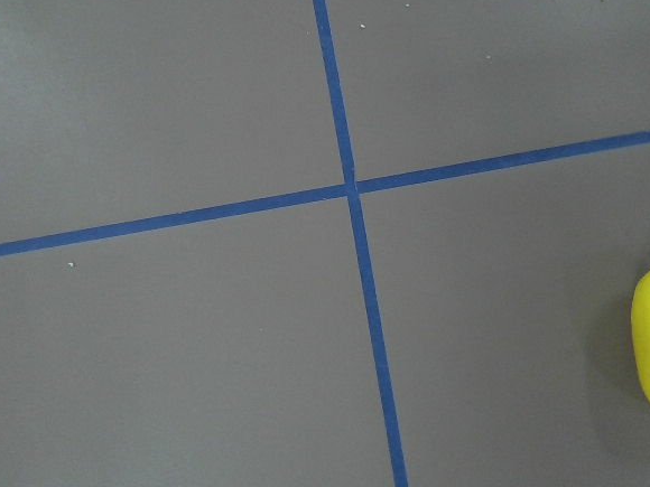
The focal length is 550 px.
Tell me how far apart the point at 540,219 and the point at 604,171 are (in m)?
0.059

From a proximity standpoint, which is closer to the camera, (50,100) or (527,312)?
(527,312)

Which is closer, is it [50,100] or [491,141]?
[491,141]

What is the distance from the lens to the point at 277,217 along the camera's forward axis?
15.92 inches

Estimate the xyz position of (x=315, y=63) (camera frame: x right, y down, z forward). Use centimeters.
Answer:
(-0.7, -13.4, 40.7)

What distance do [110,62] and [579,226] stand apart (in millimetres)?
369

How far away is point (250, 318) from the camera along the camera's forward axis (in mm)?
402

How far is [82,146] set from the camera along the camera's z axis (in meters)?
0.419

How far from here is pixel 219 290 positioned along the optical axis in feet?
1.329

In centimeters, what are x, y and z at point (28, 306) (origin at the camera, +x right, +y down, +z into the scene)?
(-21.7, 4.6, 41.7)

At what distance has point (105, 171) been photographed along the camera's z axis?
417 millimetres

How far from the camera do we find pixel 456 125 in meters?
0.396

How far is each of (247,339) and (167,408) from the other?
75 mm

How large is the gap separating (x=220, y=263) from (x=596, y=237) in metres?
0.274

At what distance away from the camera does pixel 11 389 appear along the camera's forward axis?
0.414m

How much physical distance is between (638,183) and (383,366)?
228 mm

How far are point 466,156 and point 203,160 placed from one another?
19.4 cm

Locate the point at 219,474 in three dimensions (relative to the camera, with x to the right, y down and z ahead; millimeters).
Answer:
(-75, 165, 398)

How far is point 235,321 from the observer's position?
1.322ft

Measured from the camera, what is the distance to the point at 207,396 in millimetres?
402

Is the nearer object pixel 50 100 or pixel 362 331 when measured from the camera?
pixel 362 331
